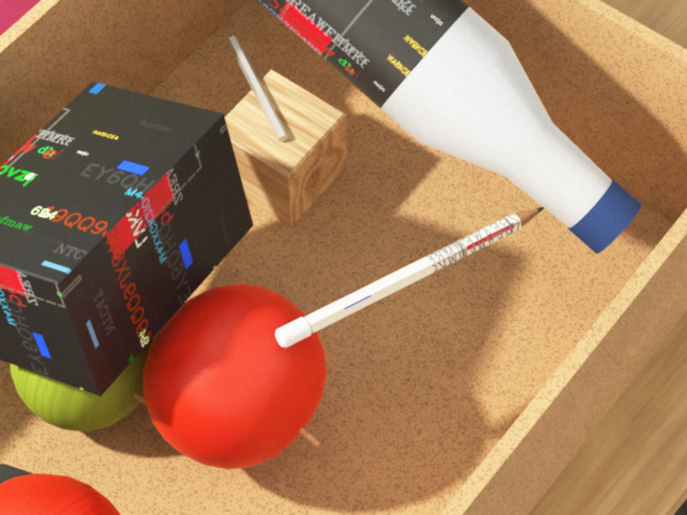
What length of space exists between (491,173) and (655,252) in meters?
0.176

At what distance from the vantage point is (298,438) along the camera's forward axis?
0.771 meters

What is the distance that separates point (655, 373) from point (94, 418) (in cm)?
26.7

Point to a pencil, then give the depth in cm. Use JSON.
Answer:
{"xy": [401, 278], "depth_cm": 71.4}

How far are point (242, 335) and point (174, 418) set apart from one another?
47 mm

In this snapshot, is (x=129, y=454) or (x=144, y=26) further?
(x=144, y=26)

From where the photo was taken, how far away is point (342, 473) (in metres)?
0.762

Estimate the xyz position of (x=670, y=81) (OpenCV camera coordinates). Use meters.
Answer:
(0.149, -0.081, 0.755)

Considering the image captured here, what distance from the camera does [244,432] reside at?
2.288 ft

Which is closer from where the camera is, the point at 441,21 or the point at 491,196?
the point at 441,21

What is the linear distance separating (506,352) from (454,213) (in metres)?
0.083

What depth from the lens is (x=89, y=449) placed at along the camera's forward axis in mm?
768

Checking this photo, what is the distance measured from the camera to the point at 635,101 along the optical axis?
2.568 ft

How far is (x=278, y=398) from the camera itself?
69.7 cm

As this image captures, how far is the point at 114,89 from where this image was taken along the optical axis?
0.737 meters

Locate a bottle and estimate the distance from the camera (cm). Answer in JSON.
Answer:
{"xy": [462, 99], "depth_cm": 71.2}

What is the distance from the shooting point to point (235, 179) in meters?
0.729

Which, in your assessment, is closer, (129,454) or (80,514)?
(80,514)

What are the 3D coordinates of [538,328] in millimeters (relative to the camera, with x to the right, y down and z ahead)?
(94, 34, 802)
